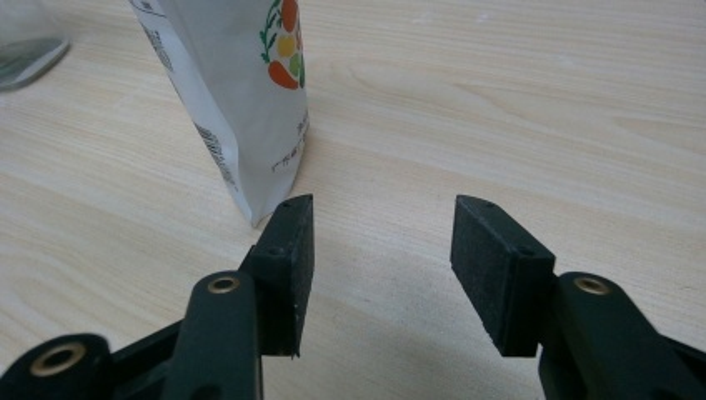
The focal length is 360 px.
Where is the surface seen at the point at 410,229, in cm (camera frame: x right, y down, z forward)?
(2.6, 1.3, 16.1)

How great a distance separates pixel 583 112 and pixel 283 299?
200 millimetres

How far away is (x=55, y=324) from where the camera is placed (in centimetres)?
14.5

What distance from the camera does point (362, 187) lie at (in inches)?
6.97

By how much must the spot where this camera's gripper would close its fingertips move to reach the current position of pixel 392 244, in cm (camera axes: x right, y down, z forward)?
(0.8, 1.3, 4.4)

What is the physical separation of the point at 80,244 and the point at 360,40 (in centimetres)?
20.7

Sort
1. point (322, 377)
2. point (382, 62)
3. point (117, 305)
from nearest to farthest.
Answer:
1. point (322, 377)
2. point (117, 305)
3. point (382, 62)

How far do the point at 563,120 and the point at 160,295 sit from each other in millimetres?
215

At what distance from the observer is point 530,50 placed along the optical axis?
0.23 metres

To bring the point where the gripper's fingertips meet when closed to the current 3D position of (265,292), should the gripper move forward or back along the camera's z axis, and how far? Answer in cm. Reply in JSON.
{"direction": "back", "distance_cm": 4.0}

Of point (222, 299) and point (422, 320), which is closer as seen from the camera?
point (222, 299)

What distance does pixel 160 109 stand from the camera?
0.23m

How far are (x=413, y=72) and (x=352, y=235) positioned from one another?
124 millimetres

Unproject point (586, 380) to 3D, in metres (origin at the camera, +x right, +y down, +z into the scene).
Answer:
(0.034, 0.026, 0.052)

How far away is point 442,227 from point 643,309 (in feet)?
0.26

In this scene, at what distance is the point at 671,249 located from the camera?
147 millimetres

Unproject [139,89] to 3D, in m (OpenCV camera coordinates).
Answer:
(-0.143, -0.074, 0.241)

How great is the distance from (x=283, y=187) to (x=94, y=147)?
0.416 feet

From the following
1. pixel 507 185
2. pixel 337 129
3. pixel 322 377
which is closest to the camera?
pixel 322 377

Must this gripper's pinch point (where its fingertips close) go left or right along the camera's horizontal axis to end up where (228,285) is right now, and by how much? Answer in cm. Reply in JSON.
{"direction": "left", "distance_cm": 3.2}

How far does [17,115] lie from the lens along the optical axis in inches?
9.17

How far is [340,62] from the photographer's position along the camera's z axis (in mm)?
241

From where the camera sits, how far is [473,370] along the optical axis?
0.12 m

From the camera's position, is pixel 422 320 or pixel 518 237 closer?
pixel 518 237

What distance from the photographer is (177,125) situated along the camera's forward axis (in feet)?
0.70

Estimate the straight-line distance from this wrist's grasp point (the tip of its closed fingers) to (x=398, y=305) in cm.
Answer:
4.5

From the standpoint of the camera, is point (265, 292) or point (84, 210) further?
point (84, 210)
